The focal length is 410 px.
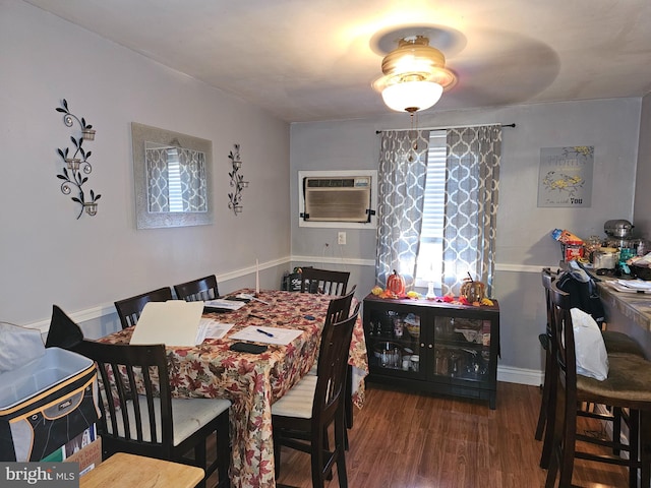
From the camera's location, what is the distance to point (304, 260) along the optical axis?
4.14 m

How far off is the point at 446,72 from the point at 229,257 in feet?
6.60

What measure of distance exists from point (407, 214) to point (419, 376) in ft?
4.55

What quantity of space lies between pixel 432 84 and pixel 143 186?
5.51 ft

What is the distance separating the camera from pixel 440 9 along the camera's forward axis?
5.71 ft

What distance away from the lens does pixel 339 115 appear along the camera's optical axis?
3.72 metres

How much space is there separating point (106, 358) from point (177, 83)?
1833 mm

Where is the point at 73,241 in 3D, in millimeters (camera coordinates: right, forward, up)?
(-1229, 1995, 12)

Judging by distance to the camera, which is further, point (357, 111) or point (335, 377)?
point (357, 111)

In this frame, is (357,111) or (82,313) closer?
(82,313)

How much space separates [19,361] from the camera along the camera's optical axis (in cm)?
115

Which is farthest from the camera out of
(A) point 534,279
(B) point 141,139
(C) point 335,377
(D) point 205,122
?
(A) point 534,279

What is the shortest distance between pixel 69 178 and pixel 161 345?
108cm

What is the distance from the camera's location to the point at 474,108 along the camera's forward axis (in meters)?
3.43

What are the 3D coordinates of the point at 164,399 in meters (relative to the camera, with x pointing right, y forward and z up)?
(-0.59, 1.49, -0.57)

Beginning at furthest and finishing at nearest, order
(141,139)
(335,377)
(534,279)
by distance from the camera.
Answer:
1. (534,279)
2. (141,139)
3. (335,377)

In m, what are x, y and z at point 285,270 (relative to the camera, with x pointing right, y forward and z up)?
(-0.40, 4.10, -0.27)

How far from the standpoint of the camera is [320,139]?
13.1 ft

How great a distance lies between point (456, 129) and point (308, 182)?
1449 mm

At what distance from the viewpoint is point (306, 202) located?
408 centimetres

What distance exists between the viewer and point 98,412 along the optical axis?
1.10 metres

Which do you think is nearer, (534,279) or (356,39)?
(356,39)

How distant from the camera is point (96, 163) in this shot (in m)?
2.09
